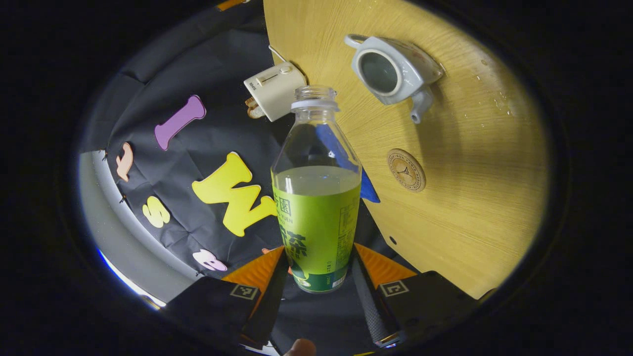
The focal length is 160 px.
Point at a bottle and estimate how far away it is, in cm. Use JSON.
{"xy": [315, 169], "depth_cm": 8.5}
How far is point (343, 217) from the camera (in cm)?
9.2
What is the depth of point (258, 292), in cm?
6.1
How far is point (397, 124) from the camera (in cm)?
22.8
